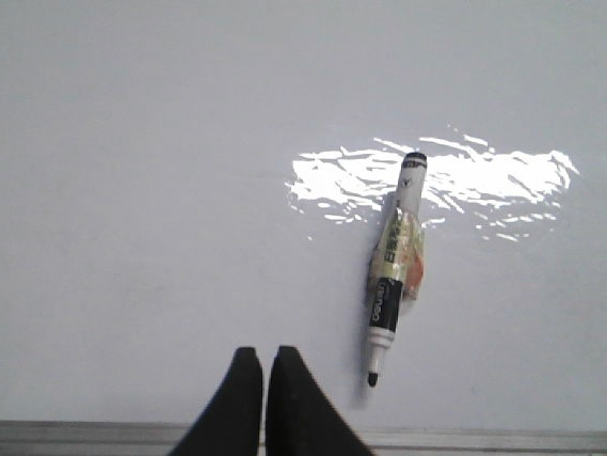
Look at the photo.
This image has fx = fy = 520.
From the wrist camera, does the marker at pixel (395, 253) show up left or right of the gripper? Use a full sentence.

Relative to the end effector, the marker at pixel (395, 253) falls on the right.

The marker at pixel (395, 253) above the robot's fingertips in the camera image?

Yes.

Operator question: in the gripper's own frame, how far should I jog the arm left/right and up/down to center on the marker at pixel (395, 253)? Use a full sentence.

In the gripper's frame, pointing the fingers straight at the marker at pixel (395, 253) calls for a shift of 7.4 cm right and 4.0 cm down.

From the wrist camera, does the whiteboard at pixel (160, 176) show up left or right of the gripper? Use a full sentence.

Relative to the end effector, the whiteboard at pixel (160, 176) falls on the left.

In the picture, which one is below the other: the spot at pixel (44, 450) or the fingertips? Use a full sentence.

In the picture, the spot at pixel (44, 450) is below the fingertips.

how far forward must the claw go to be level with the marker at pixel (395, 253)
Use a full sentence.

In the pointing direction, the distance still to close between the jaws and the marker at pixel (395, 253) is 17.1 cm.

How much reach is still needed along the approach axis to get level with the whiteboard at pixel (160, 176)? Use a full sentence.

Measured along the approach axis, the fingertips are short of the whiteboard at pixel (160, 176) by 22.7 cm.

